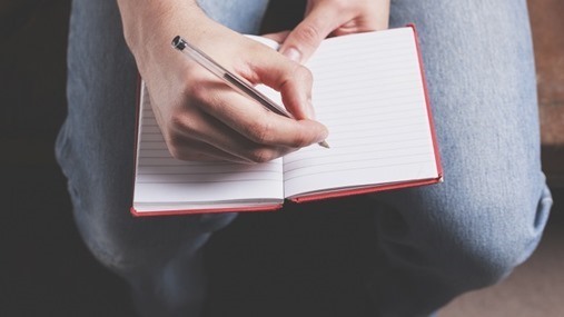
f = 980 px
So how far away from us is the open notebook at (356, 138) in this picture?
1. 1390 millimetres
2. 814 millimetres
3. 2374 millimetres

2. 814 millimetres

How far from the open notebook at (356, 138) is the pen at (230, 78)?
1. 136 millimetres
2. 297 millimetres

1. 136 millimetres

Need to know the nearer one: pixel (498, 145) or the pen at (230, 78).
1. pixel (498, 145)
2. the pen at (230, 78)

2. the pen at (230, 78)

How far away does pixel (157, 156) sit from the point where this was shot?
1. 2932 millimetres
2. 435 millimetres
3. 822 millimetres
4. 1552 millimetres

3. 822 millimetres

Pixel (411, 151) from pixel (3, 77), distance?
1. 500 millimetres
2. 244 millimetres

1. 500 millimetres

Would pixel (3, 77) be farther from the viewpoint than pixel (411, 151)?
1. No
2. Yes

2. Yes

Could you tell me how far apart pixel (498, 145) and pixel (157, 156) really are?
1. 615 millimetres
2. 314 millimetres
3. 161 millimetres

2. 314 millimetres

